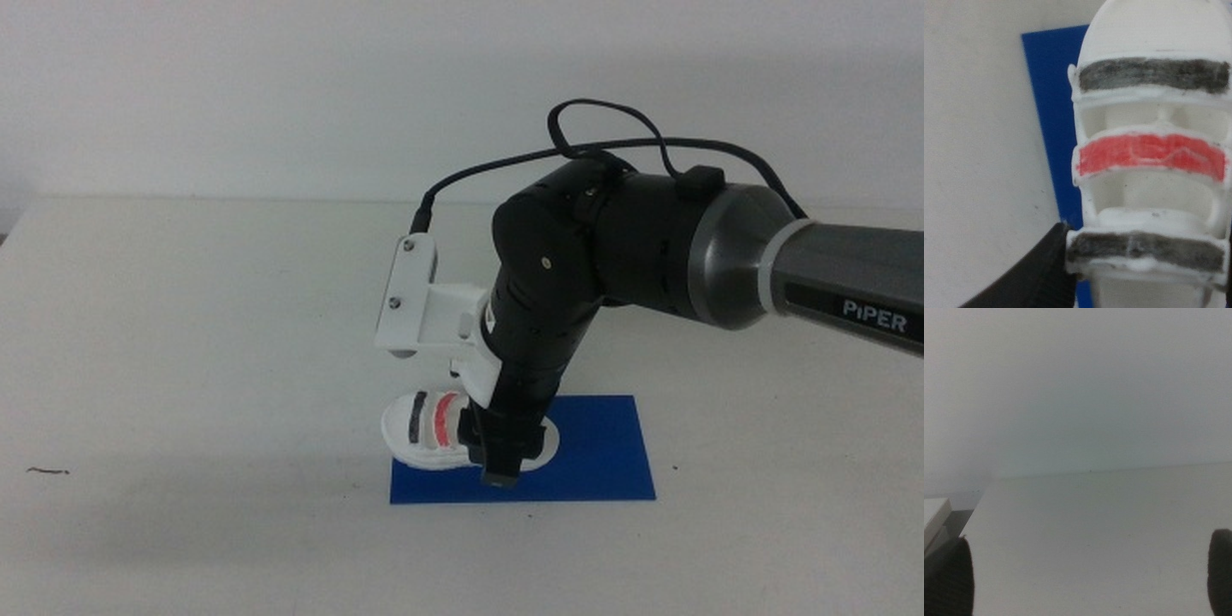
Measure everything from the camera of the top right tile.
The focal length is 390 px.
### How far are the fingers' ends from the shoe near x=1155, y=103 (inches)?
About 1.9 inches from the shoe near x=1155, y=103.

